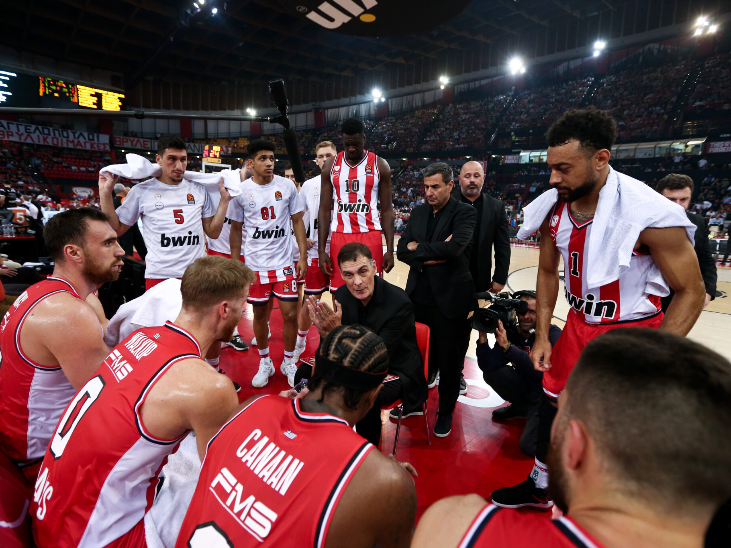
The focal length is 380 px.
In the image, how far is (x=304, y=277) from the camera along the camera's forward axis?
4.26 metres

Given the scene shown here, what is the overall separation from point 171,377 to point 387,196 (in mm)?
2833

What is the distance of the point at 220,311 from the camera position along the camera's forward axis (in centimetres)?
175

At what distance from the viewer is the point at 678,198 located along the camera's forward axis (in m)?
3.12

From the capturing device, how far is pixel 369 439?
8.06ft

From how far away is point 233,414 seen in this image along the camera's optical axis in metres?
1.38

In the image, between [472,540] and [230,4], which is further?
[230,4]

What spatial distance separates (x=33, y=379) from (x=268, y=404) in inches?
51.9

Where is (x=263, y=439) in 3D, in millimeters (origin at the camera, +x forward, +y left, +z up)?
(1145, 307, -496)

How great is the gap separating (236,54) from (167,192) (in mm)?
21582

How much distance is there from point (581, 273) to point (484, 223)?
1734 millimetres

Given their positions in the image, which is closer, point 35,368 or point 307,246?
point 35,368

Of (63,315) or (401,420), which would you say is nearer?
(63,315)

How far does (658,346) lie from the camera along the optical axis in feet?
2.49

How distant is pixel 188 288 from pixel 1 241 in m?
6.76

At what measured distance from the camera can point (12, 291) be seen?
4404 millimetres

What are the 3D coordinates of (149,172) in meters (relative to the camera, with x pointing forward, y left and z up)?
(3.26, 1.85, 0.87)

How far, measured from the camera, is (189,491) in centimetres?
157

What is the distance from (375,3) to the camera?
5.63m

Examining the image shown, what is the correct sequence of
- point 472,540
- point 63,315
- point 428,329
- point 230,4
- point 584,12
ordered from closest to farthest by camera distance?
point 472,540, point 63,315, point 428,329, point 230,4, point 584,12

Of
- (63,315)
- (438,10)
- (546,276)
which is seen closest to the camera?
(63,315)

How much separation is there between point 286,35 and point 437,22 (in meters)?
13.9

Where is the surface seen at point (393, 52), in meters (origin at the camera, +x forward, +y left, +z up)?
(22.11, -1.59, 12.76)
